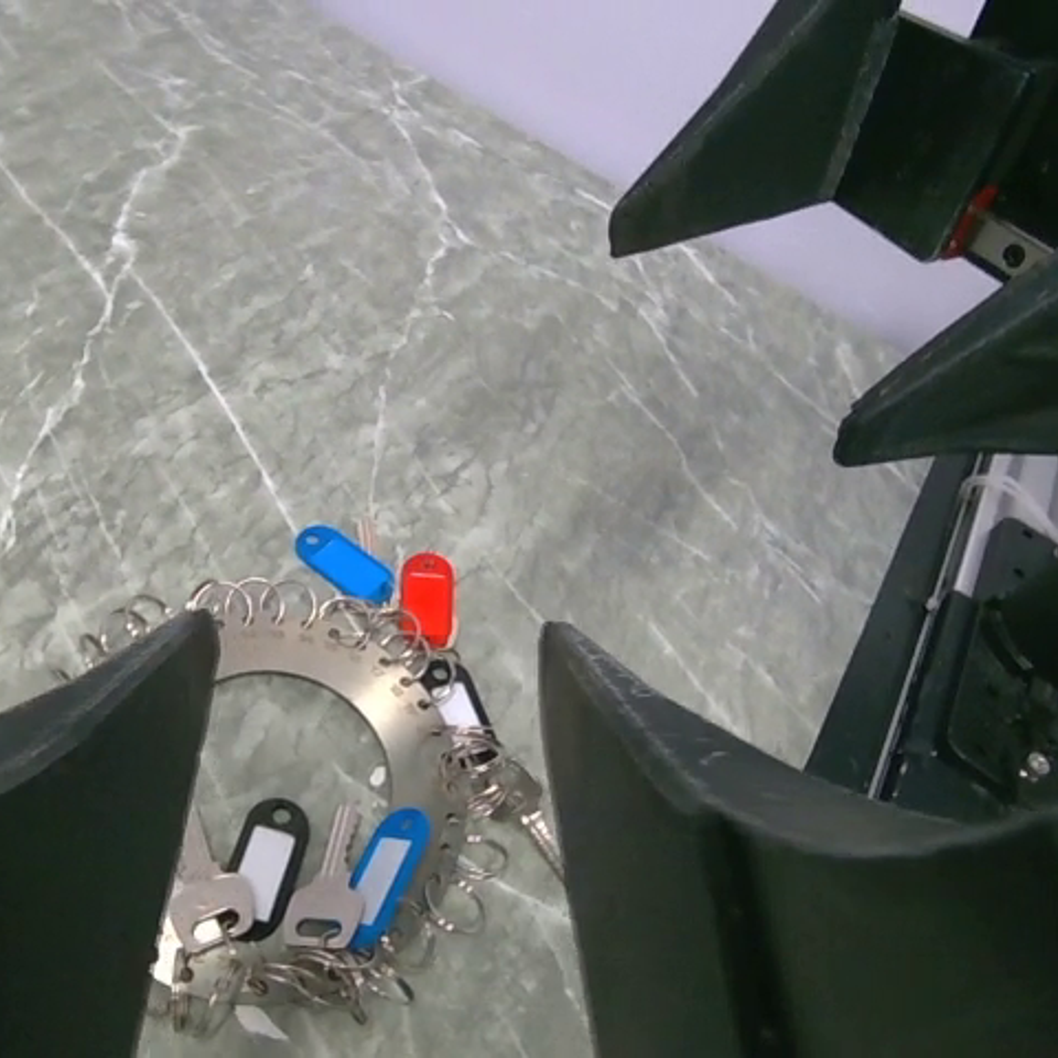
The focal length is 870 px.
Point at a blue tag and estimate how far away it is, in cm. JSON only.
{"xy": [320, 545], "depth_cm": 37.1}
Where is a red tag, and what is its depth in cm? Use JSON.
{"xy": [428, 578], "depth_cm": 36.8}
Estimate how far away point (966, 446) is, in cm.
17.8
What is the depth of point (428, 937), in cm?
28.3
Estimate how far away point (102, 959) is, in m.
0.100
